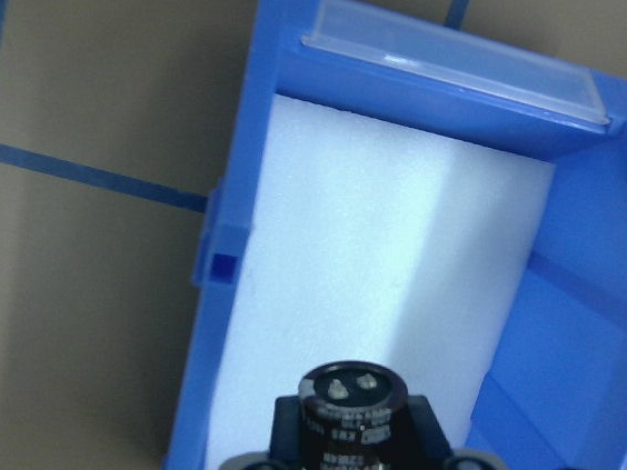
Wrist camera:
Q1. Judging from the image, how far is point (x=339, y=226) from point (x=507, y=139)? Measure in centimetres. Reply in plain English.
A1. Point (x=339, y=226) and point (x=507, y=139) are 10.6cm apart.

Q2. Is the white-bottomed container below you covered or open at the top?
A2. It is open at the top, with its white bottom in view.

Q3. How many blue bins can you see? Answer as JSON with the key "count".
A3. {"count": 1}

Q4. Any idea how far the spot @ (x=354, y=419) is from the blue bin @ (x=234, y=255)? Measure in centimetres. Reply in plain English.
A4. The actual distance between the spot @ (x=354, y=419) and the blue bin @ (x=234, y=255) is close to 8.9cm.

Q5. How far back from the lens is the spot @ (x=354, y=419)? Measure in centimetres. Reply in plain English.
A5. The estimated depth of the spot @ (x=354, y=419) from the camera is 12.7cm.

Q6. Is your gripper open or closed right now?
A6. Closed on a dark object

